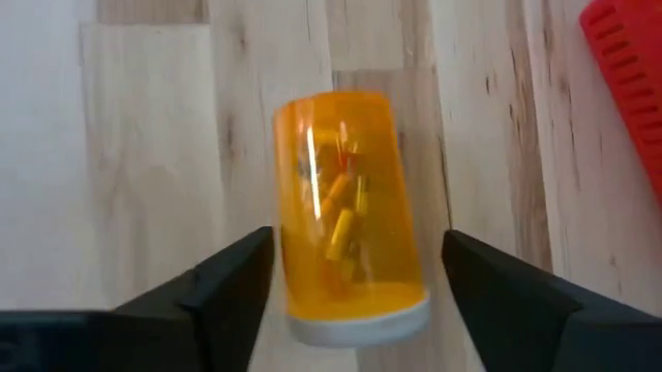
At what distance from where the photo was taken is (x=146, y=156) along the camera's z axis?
0.116 m

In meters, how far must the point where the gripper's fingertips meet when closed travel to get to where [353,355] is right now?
0.047

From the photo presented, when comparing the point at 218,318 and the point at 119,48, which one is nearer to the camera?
the point at 218,318

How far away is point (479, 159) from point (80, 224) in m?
0.149

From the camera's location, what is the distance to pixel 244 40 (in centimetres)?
12.3

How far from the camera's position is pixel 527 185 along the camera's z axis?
0.141 m

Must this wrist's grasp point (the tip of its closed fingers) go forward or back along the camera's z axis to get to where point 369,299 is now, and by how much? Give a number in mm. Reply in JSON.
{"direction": "back", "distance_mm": 18}

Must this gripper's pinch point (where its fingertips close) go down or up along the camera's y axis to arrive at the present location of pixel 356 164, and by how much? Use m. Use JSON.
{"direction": "up", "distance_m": 0.026}

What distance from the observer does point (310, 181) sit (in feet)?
0.317

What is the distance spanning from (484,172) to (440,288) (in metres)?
0.051

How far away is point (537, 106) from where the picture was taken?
143 mm

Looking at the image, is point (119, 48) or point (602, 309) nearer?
point (602, 309)

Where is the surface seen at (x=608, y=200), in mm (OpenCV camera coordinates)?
(122, 5, 147)

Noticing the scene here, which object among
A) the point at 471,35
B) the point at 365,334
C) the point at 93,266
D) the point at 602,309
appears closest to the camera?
the point at 602,309

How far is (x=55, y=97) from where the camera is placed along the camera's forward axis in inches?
4.39

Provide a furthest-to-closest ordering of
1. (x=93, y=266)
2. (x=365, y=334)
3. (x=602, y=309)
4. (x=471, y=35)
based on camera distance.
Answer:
1. (x=471, y=35)
2. (x=93, y=266)
3. (x=365, y=334)
4. (x=602, y=309)

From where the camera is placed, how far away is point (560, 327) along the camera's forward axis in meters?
0.060

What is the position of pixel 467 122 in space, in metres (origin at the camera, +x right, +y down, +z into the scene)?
(0.055, -0.027, 0.137)

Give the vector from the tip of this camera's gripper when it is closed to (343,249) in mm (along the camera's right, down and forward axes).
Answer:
(-7, -2, -17)

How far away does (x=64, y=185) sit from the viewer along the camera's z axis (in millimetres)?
111

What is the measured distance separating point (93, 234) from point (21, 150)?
0.117 feet

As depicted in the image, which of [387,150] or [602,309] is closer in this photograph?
[602,309]

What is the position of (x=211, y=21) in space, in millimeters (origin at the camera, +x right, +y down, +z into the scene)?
(-44, -61, 121)

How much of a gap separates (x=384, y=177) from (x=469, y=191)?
5.4 centimetres

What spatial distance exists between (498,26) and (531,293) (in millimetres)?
121

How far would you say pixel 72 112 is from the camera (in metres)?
0.112

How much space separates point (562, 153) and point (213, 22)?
0.152 meters
